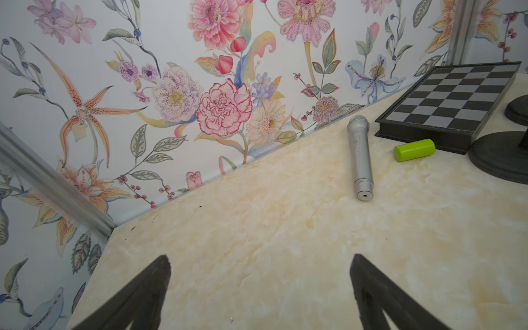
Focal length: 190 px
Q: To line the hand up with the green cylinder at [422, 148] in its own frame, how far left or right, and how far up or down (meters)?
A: The gripper should go 0.299 m right and 0.047 m down.
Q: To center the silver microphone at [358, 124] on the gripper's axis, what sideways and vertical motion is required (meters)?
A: Move 0.229 m right and 0.037 m down.
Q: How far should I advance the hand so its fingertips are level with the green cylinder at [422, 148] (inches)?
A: About 10.0 in, forward only.
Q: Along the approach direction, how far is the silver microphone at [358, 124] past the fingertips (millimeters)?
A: 364 mm in the pointing direction.
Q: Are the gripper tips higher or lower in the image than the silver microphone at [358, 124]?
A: In the image, the gripper tips appear lower than the silver microphone at [358, 124].
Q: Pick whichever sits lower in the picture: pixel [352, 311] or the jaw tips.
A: Pixel [352, 311] is lower in the picture.
